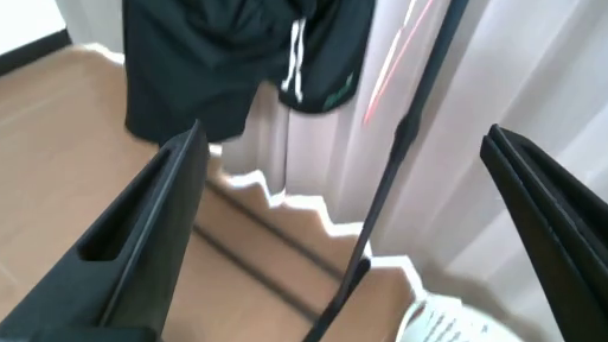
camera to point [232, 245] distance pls Somewhere near 135.3 centimeters.
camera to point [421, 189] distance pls Somewhere near 101.4 centimeters.
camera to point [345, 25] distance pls Somewhere near 75.5 centimeters.
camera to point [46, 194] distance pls Somewhere near 140.0 centimeters.
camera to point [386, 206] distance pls Somewhere near 114.9 centimeters.
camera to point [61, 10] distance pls Somewhere near 170.5 centimeters.
